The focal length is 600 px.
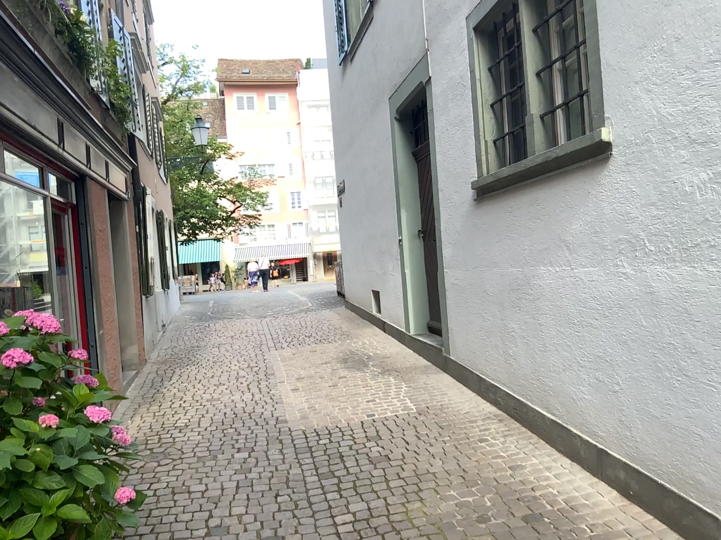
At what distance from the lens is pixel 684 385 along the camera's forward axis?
2666 millimetres

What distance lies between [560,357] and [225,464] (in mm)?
2329

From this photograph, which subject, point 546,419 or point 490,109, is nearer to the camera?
point 546,419

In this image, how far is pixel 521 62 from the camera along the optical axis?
4.30m

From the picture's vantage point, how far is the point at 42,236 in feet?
14.2

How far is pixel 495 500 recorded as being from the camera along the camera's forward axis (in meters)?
3.23

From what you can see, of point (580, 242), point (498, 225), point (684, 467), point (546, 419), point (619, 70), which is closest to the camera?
point (684, 467)

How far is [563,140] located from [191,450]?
3.33m

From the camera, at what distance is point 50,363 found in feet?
7.97

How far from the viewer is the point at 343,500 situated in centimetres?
343

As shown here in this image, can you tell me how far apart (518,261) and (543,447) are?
127 centimetres

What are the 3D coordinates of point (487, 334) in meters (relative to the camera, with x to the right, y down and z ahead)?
(1.10, 0.54, 4.99)

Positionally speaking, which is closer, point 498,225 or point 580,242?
point 580,242

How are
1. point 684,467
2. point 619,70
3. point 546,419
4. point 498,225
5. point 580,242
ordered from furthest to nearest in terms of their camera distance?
point 498,225 → point 546,419 → point 580,242 → point 619,70 → point 684,467

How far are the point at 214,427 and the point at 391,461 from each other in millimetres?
1705

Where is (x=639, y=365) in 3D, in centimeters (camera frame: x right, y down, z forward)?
(141, 47, 297)

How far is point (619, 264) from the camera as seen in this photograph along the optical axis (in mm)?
3076

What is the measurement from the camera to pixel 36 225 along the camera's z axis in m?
4.26

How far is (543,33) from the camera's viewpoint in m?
4.05

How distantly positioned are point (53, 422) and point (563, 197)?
2.91 metres

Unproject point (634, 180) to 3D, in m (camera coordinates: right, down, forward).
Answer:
(1.36, -0.44, 2.92)

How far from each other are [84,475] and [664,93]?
2.85 metres
